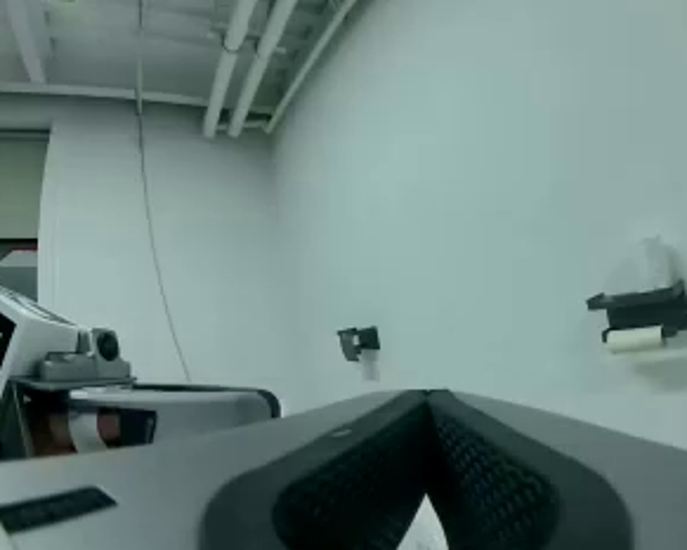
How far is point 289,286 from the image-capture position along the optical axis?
2.603 m

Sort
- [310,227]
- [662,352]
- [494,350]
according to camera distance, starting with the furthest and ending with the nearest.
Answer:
[310,227] > [494,350] > [662,352]

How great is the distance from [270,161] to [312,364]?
5.255 feet

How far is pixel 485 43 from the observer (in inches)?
33.60

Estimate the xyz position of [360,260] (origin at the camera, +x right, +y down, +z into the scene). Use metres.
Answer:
(0.073, -0.063, 1.628)

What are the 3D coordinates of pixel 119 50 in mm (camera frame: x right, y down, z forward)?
(-1670, -1466, 2120)

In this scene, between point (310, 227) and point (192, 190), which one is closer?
point (310, 227)

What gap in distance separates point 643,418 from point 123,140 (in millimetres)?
3274

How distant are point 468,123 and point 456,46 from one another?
28.5 centimetres

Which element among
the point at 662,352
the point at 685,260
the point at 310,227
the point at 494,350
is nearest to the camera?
the point at 685,260

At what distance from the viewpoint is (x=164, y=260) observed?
2.457 meters

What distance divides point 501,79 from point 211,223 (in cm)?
226.1

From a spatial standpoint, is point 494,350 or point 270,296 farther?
point 270,296

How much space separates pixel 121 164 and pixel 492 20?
266.3 centimetres

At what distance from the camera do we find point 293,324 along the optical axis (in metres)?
2.596

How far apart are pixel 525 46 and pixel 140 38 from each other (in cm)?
237.8

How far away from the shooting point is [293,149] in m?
2.369

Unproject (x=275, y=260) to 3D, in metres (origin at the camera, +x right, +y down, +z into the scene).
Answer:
(-0.503, -0.099, 2.684)

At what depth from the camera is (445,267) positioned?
3.670 feet

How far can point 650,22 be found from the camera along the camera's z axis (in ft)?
1.431

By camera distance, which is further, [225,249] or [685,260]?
[225,249]

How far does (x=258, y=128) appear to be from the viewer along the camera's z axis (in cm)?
285.4

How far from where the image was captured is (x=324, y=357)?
2.110m
